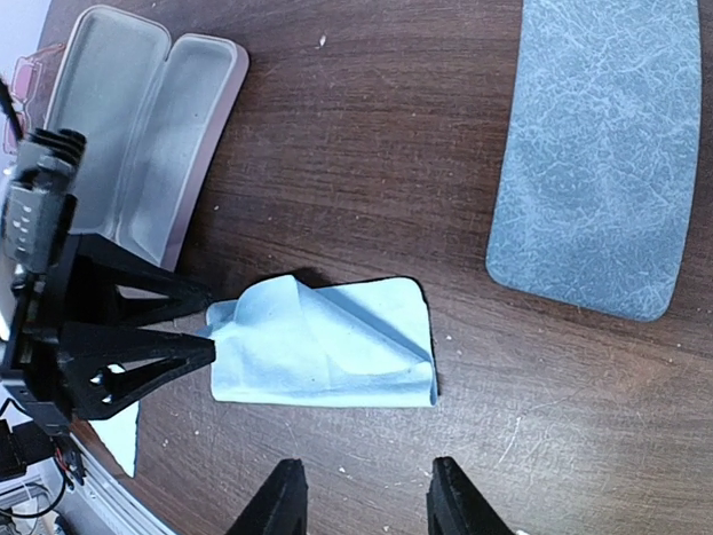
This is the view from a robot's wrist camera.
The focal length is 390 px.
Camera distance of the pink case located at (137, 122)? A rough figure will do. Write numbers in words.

two hundred twenty-six millimetres

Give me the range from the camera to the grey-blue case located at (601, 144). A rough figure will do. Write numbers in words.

one hundred millimetres

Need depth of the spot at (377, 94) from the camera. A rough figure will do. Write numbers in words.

one hundred sixty-nine millimetres

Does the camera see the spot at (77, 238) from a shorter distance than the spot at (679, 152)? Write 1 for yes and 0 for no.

0

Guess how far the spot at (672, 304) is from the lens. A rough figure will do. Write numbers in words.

one hundred nineteen millimetres

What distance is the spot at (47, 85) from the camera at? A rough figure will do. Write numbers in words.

three hundred sixty-eight millimetres

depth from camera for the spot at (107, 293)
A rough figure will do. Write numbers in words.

one hundred eighty-three millimetres

